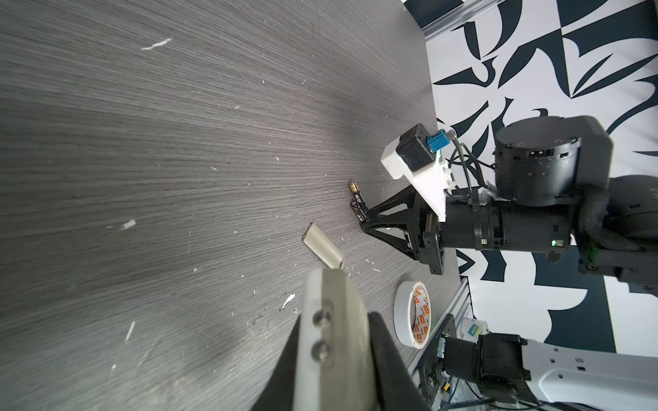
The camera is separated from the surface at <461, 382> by 496 mm.
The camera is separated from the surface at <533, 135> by 188 mm.
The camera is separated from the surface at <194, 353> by 155 mm.
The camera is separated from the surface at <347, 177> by 309 mm.
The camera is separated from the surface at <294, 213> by 233 mm.
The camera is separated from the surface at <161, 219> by 150 mm.
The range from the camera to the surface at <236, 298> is 180 mm.
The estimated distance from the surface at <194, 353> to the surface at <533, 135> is 296 mm.
